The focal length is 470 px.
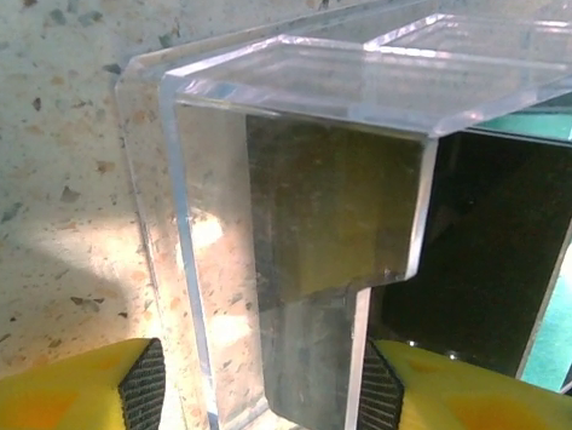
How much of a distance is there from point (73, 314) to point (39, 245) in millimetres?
17

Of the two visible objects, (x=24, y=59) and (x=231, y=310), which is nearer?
(x=24, y=59)

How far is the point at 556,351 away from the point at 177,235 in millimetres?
100

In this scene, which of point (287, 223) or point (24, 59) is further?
point (287, 223)

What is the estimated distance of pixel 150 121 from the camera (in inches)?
3.12

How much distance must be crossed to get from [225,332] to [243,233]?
0.029m

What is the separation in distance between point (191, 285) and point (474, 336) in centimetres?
5.9

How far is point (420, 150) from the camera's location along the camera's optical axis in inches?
2.45

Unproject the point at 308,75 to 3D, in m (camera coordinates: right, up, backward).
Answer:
(0.004, 0.023, -0.078)

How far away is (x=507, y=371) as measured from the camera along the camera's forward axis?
0.098 meters

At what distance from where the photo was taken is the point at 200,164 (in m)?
0.085

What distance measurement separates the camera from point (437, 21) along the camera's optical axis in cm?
10.7

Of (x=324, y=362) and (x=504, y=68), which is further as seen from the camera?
(x=324, y=362)

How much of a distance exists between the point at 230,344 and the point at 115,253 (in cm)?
3.7

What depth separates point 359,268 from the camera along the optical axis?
0.080 m

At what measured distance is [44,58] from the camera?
64mm

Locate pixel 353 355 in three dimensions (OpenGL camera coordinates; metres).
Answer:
(0.013, -0.027, -0.093)

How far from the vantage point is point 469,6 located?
4.68 inches

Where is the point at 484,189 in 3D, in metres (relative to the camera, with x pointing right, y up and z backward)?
(0.037, 0.005, -0.090)

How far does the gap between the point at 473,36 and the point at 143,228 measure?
0.249 ft

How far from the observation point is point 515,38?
0.096 meters
